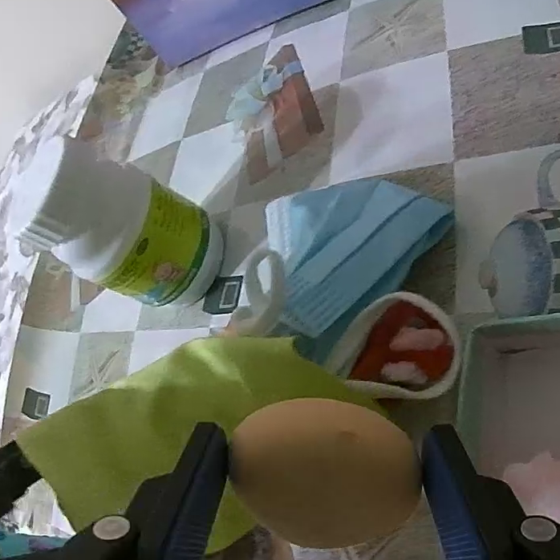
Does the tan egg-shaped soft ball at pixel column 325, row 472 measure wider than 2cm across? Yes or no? Yes
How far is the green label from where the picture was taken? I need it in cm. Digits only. 21.8
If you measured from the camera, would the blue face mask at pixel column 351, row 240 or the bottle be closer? blue face mask
